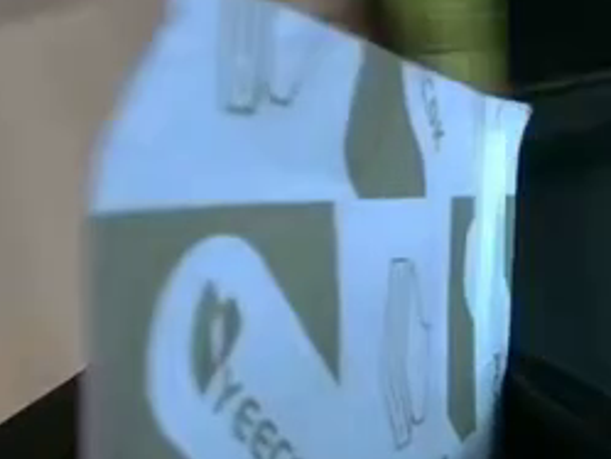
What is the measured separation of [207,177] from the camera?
7.1 centimetres

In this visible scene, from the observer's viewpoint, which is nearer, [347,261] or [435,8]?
[347,261]

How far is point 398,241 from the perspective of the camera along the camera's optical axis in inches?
3.27

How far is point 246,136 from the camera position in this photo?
7.4 cm

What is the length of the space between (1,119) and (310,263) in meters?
0.132

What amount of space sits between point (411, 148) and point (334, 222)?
0.013 meters

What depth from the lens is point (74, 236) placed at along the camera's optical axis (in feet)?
0.598

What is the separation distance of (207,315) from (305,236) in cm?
1.2

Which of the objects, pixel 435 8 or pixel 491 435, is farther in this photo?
pixel 435 8

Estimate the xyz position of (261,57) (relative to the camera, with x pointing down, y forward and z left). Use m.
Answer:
(-0.016, 0.075, 0.004)

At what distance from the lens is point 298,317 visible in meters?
0.076

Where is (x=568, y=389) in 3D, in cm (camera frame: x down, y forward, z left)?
(1.8, 9.3, -3.0)

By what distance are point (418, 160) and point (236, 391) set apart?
3.1 cm

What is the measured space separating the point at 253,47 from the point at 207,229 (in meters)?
0.018

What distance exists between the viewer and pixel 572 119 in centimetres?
18.5

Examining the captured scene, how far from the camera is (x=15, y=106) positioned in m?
0.184

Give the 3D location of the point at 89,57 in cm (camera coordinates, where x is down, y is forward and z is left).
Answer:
(-4.1, 18.9, 5.2)

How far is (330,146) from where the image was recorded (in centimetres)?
7.8

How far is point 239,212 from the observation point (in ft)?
0.238

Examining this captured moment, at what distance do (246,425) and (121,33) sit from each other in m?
0.142
